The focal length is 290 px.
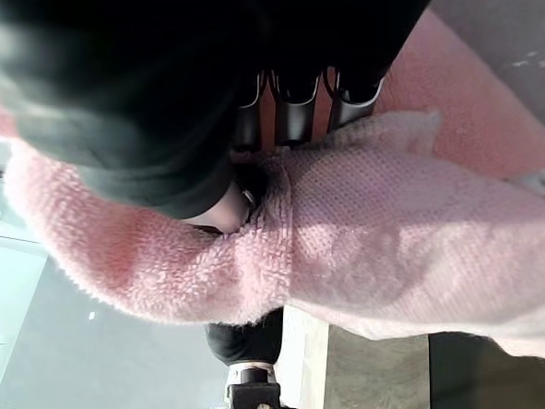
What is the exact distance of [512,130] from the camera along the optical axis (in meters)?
0.158

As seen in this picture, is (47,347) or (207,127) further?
(47,347)

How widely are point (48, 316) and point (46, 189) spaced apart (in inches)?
48.69

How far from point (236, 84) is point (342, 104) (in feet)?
0.132

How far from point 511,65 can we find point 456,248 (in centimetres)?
16.1

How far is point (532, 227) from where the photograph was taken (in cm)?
11.1

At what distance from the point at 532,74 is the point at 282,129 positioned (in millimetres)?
200

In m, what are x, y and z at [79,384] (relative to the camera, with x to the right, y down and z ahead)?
(-0.662, 0.618, 0.954)

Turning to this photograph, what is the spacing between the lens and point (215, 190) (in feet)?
0.276

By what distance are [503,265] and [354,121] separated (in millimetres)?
78

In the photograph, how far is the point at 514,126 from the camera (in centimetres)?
15.9

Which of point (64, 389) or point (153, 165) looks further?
point (64, 389)

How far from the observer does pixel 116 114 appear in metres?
0.051

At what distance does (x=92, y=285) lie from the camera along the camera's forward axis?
0.264ft

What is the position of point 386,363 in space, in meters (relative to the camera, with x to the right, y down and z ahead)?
(0.155, 0.215, 0.385)

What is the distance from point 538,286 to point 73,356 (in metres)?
1.276

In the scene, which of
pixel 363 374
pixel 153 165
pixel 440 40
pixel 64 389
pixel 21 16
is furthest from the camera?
pixel 64 389

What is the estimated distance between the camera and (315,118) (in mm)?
101

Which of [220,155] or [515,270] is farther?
[515,270]

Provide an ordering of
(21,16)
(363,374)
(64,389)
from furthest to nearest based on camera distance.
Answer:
(64,389)
(363,374)
(21,16)

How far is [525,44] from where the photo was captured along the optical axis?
7.46 inches

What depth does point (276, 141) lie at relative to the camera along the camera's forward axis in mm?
109

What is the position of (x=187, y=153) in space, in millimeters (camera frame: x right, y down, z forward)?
(-19, -11, 64)
